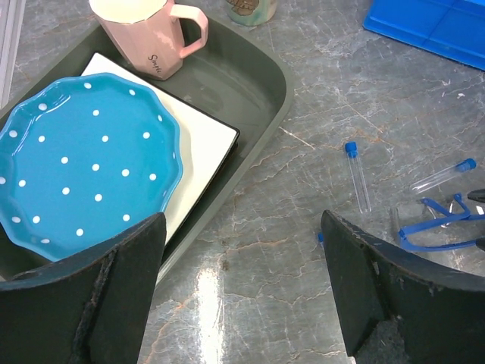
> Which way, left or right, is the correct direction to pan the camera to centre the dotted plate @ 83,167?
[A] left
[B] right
A
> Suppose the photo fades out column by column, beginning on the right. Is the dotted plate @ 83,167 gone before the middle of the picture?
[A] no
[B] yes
A
